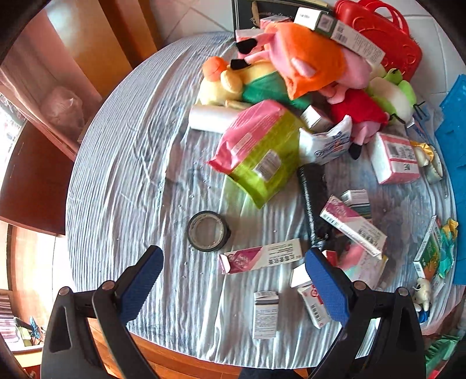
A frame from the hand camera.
How wide do my fingers need to spread to hold the black tape roll at <191, 229> in inches?
I'd say 2.2 inches.
please estimate depth for the white paper roll at <214, 119>
Give it in inches.
Estimated at 10.3 inches.
